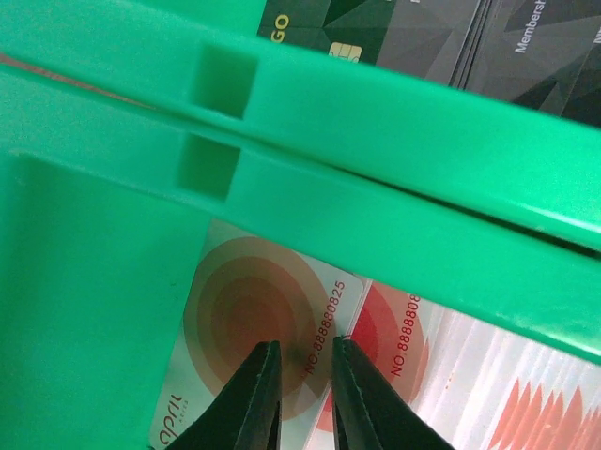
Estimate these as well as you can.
Q1. Camera-to-surface at (342,319) range?
A1. 0.101 m.

Q2. What is the distance between the camera and the surface at (231,291)?
A2. Somewhere near 0.110 m.

Q3. Calculate the distance from the surface at (231,291) to the surface at (342,319).
A3. Best guess: 0.034 m.

Q4. Estimate how far from the lens the surface at (340,333) is.
A4. That's 0.102 m.

